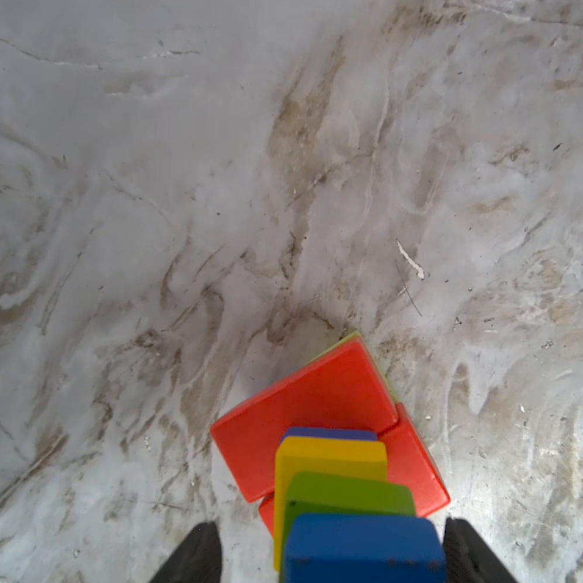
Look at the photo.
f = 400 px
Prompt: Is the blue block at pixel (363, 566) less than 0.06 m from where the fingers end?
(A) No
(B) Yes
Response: B

